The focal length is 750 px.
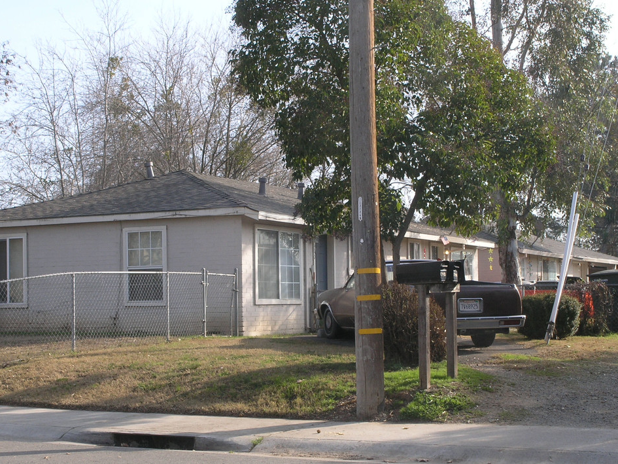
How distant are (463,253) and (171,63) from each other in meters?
13.4

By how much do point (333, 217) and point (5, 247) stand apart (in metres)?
9.11

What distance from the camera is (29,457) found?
7.03 m

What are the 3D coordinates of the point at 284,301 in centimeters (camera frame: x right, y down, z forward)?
(-58, 161, 1746)

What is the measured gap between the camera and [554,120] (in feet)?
66.0

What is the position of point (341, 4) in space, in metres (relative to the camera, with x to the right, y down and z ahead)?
(0.54, -3.77, 12.51)

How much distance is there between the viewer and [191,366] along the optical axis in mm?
10545

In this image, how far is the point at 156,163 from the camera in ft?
98.0

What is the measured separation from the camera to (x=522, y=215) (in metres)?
21.8

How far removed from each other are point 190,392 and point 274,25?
6789 millimetres

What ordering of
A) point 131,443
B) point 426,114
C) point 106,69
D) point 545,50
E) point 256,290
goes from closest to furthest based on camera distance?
point 131,443 < point 426,114 < point 256,290 < point 545,50 < point 106,69

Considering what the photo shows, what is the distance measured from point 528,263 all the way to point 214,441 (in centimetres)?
2909

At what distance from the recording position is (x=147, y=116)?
97.7 feet

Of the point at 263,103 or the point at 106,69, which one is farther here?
the point at 106,69

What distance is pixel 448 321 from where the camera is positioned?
9.41 m

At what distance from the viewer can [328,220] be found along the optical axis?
534 inches

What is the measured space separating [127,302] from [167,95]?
14.5 meters

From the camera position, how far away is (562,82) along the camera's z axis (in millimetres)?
20970

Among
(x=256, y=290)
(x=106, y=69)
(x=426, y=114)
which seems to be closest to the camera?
(x=426, y=114)

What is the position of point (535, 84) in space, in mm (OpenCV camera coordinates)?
(6495, -4226, 21803)

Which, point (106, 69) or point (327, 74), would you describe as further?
point (106, 69)

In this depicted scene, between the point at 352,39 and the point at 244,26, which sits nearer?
the point at 352,39

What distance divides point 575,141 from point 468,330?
978cm
